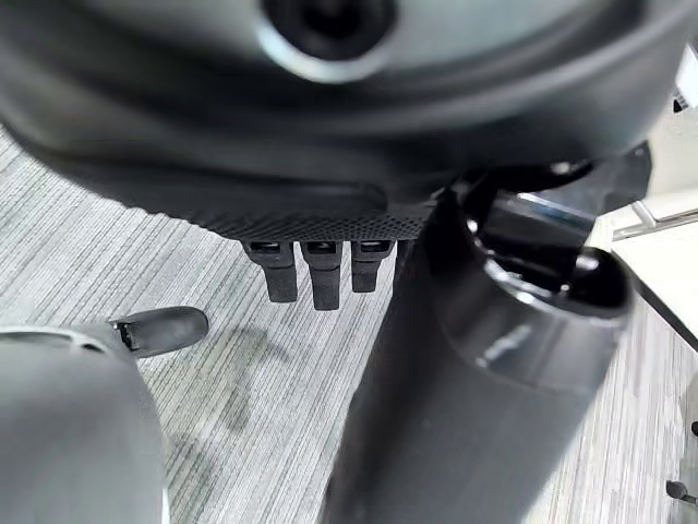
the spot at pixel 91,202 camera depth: 50.4 cm.
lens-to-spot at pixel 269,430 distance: 55.5 cm.
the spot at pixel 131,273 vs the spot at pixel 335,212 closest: The spot at pixel 335,212.
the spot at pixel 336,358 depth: 63.7 cm.
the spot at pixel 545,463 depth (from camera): 6.2 cm.
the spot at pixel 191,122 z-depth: 5.7 cm.
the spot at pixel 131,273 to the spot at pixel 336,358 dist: 36.8 cm.
